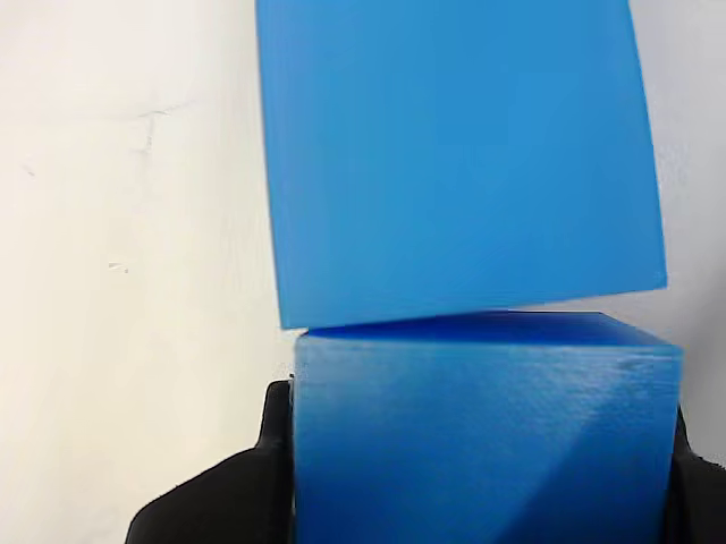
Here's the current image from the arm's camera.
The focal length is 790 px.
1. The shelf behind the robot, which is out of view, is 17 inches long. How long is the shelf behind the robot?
The shelf behind the robot is 17 inches long.
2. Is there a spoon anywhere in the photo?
No, there is no spoon in the photo.
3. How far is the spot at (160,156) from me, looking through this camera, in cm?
15.8
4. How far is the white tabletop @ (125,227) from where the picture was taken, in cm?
16.0
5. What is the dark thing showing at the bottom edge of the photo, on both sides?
The gripper's fingers
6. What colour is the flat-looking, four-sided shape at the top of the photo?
Blue
